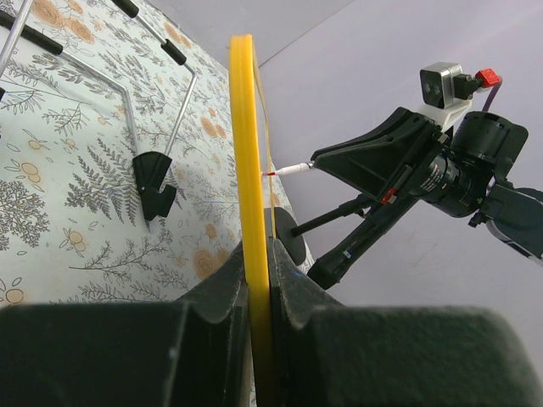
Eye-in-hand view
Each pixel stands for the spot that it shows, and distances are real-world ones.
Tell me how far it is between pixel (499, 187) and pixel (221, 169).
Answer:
Approximately 36.3cm
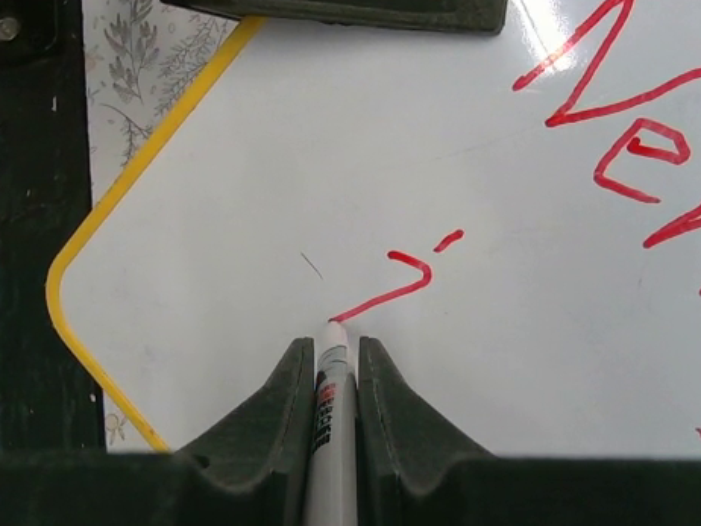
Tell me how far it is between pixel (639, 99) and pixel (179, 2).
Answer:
Approximately 13.2cm
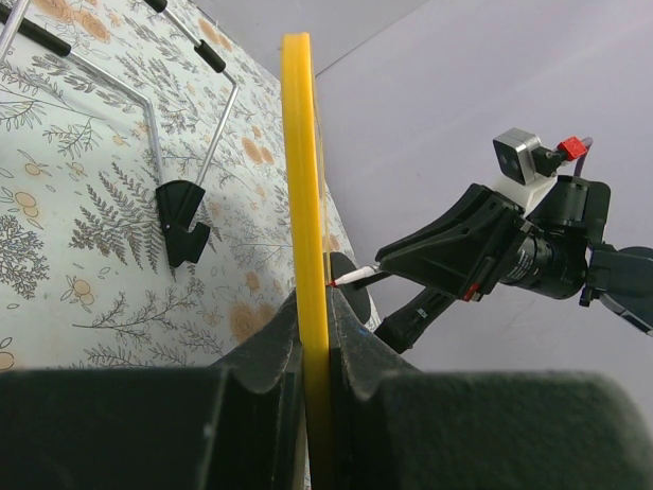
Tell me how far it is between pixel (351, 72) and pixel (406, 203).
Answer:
Approximately 29.8cm
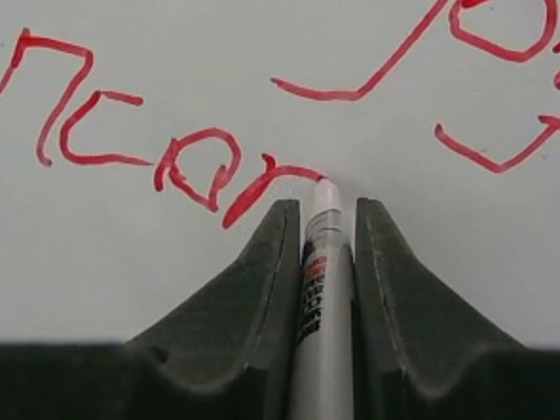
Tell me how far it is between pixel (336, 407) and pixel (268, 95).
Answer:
Approximately 11.8cm
